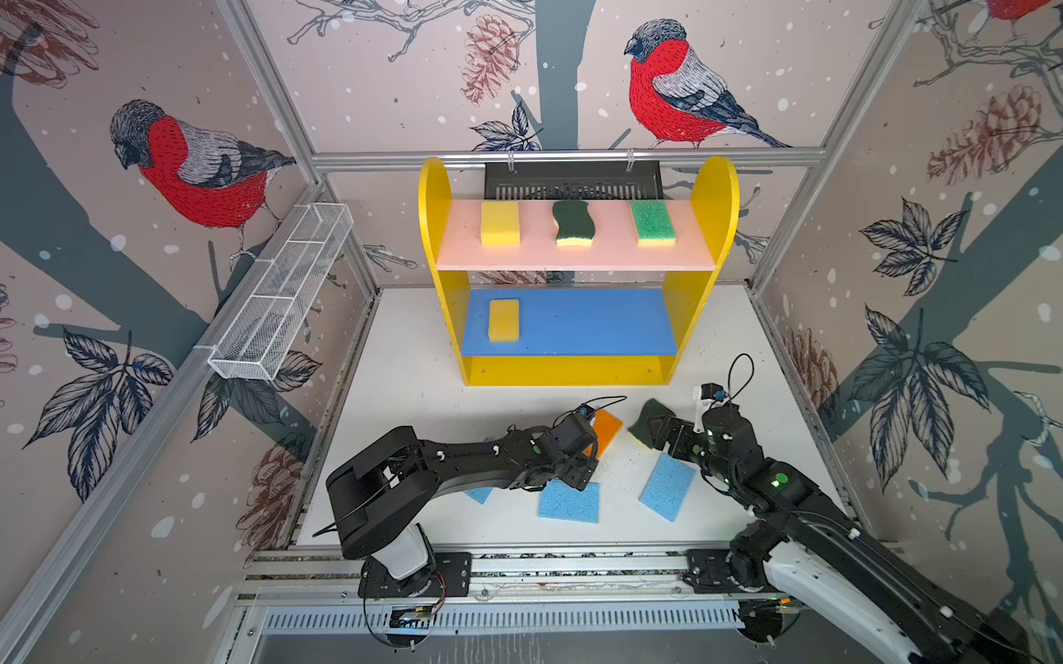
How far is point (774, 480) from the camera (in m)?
0.571
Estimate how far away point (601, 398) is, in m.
0.676
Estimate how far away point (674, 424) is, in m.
0.725
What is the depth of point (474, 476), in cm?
51.5
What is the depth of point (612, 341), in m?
0.921
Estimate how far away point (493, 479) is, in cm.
55.4
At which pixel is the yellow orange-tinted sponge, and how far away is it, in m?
(503, 314), 0.946 m
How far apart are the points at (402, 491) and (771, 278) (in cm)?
118.0
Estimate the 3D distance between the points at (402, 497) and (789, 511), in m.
0.493
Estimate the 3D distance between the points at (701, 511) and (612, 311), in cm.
46.7
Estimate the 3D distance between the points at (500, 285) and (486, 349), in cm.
40.3
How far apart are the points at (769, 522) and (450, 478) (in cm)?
44.9
